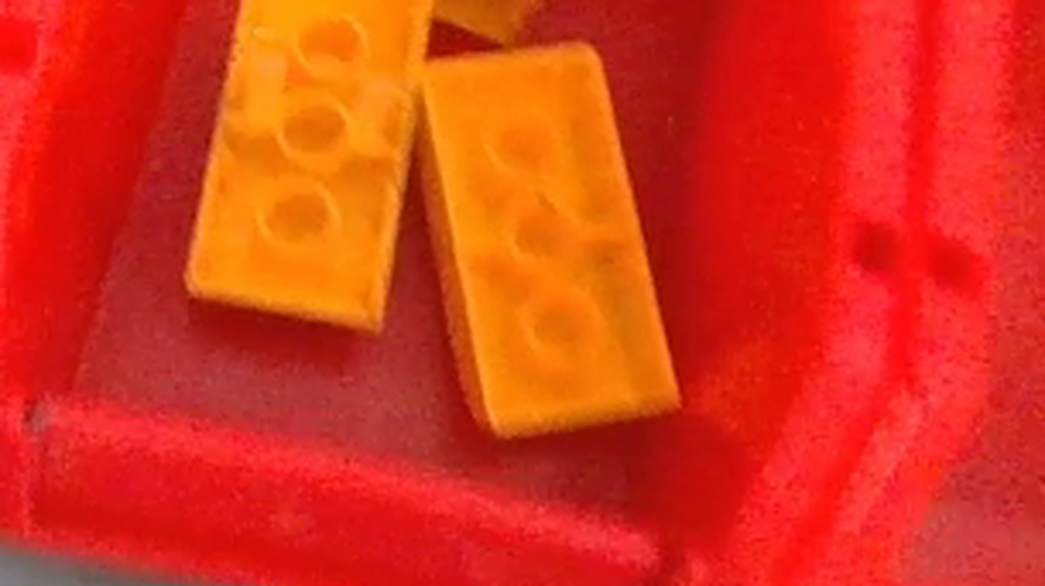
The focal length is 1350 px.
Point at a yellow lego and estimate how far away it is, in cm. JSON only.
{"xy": [560, 347], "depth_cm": 21.9}
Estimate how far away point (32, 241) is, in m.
0.177
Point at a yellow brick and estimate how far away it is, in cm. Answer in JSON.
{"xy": [310, 152], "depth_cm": 22.4}
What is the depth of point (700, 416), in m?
0.207
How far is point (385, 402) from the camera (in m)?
0.235
